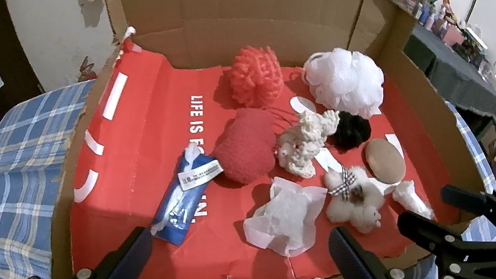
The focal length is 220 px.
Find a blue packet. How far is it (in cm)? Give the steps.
Position in the image: (177, 209)
Edges: (168, 187), (199, 201)
Apparent size = sqrt((199 - 168)^2 + (201 - 187)^2) = 34 px
True size ≈ 2.5 cm
Distance = focal length * true size / apparent size = 220 * 2.5 / 34 = 16.2 cm
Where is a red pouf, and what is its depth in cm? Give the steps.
Position in the image: (246, 149)
Edges: (225, 131), (275, 160)
Apparent size = sqrt((275 - 225)^2 + (160 - 131)^2) = 58 px
True size ≈ 4.7 cm
Distance = focal length * true size / apparent size = 220 * 4.7 / 58 = 17.8 cm
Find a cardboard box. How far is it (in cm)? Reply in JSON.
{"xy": [195, 15], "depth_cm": 19.7}
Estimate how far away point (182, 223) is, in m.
0.149
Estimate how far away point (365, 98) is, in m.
0.195
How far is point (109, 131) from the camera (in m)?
0.162
